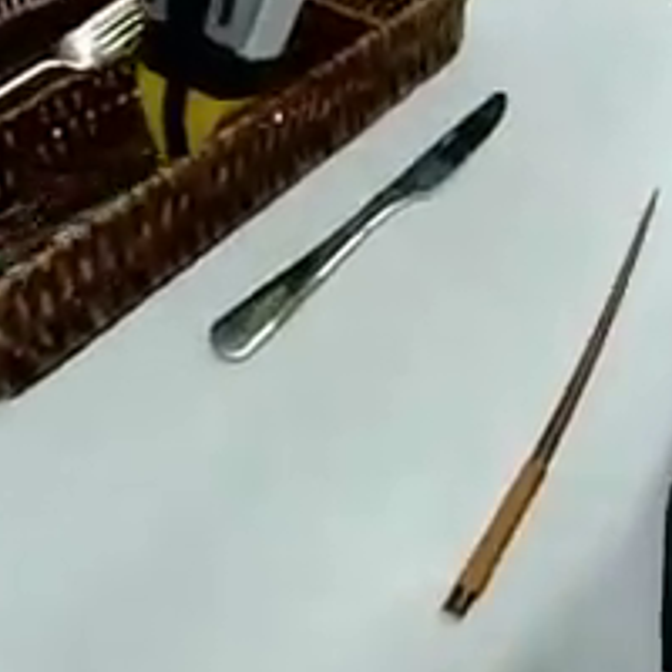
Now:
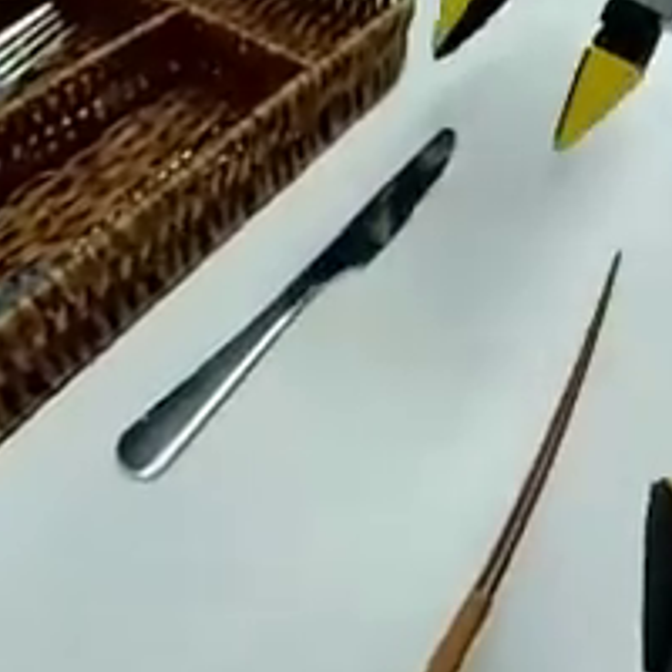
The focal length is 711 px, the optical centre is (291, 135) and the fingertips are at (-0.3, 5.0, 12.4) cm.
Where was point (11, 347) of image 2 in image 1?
[123, 237]
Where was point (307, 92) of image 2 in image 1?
[378, 47]
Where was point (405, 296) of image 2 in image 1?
[467, 217]
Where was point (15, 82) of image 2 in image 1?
[117, 49]
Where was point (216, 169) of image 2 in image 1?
[301, 102]
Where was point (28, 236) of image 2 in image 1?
[132, 166]
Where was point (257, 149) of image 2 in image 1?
[335, 92]
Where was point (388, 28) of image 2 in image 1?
[446, 0]
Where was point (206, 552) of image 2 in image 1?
[289, 421]
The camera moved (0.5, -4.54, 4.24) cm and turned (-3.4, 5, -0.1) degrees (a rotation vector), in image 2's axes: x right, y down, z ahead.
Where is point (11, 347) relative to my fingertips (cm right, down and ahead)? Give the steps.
Match in image 1: (123, 237)
Lens distortion: too large to triangulate
Depth by eye ≈ 19.9 cm
Right of the camera ≈ -8.6 cm
Down from the camera ≈ 6.5 cm
From the fingertips = (right, down, depth) - fingertips = (-8.6, 6.5, 19.9) - (-0.3, 5.0, 12.4) = (-8.3, 1.5, 7.5) cm
Between the fingers? no
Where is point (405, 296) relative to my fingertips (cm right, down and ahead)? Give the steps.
Match in image 1: (467, 217)
Lens distortion: small
Without the rotation = (467, 217) rotated by (3.4, -5, 0.1) degrees = (402, 174)
Parallax in y = 174 - 296 = -122 px
Pixels from centre = 174 - 135 = 39 px
Depth = (focal length · move down - pixels from centre · move ahead) / parallax = (711 · (-4.54) - 39 · 4.24) / (-122) = (-3227.94 - 165.36) / (-122) = -3393.3 / (-122) = 27.8 cm
Right of the camera ≈ 4.6 cm
Down from the camera ≈ 6.5 cm
From the fingertips = (right, down, depth) - fingertips = (4.6, 6.5, 27.8) - (-0.3, 5.0, 12.4) = (4.9, 1.5, 15.4) cm
Between the fingers? no
